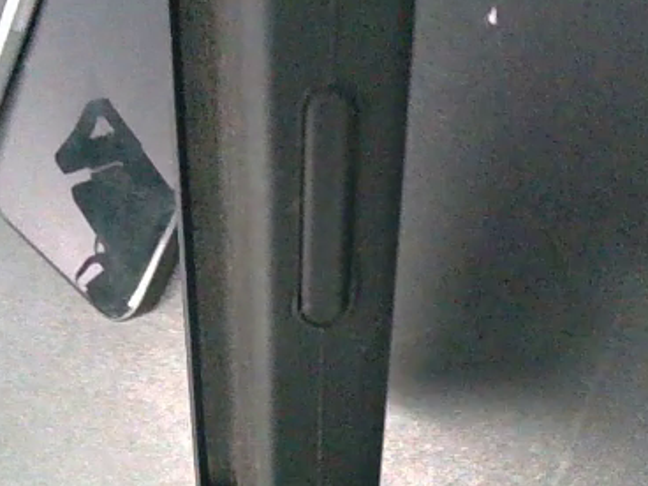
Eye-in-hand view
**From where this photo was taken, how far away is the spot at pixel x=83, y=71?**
Roughly 19.7 cm from the viewpoint.

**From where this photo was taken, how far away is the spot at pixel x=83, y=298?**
Roughly 21.3 cm from the viewpoint.

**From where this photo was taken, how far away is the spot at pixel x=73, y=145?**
Roughly 20.1 cm from the viewpoint.

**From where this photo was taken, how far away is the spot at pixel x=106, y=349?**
Roughly 21.0 cm from the viewpoint.

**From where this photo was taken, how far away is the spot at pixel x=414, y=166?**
Roughly 15.9 cm from the viewpoint.

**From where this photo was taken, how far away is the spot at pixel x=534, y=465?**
Roughly 15.0 cm from the viewpoint.

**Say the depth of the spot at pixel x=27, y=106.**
20.9 cm or so.

